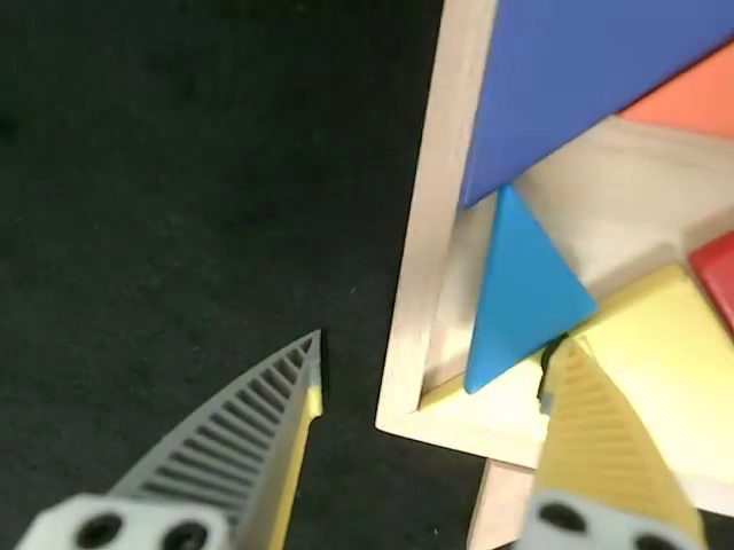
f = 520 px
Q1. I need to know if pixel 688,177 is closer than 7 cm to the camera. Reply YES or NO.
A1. NO.

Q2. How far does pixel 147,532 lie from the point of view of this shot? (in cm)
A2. 6.9 cm.

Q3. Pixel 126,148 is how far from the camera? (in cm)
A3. 13.6 cm.

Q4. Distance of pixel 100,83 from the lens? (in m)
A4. 0.132 m.

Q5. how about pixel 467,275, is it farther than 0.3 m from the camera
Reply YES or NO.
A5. NO.

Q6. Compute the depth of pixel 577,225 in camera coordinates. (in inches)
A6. 4.5 in.

